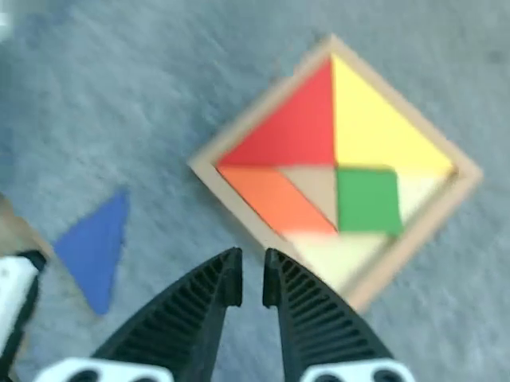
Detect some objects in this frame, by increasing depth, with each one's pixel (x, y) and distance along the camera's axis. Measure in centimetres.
- green square block: [367, 201]; 20.0 cm
- blue triangle block: [90, 251]; 20.0 cm
- yellow triangle block: [336, 259]; 20.1 cm
- wooden puzzle tray: [331, 169]; 20.3 cm
- red triangle block: [300, 131]; 20.7 cm
- yellow triangle block: [370, 131]; 20.8 cm
- yellow triangle block: [414, 191]; 21.0 cm

